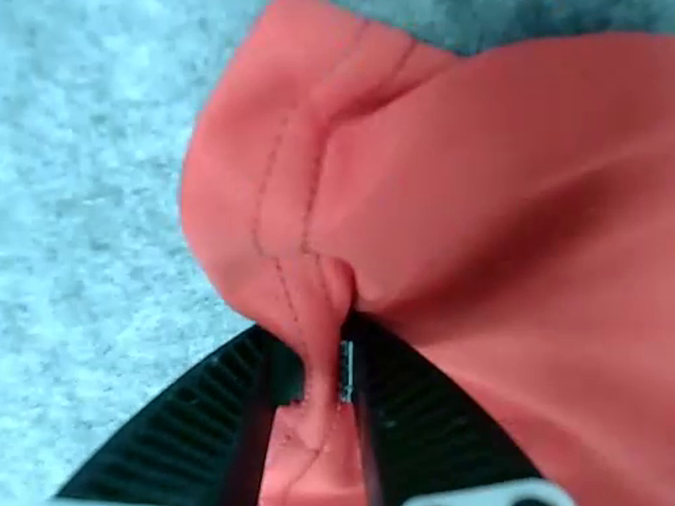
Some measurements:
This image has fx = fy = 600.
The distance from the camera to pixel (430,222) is 9.9 cm.
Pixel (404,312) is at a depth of 11.6 cm.
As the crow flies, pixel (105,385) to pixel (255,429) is 4.3 cm.
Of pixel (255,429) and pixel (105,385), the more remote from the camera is pixel (105,385).
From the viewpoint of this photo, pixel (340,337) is 11.9 cm away.
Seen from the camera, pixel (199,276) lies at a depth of 10.9 cm.
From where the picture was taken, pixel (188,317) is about 11.6 cm away.
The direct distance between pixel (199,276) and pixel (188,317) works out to 1.1 cm.
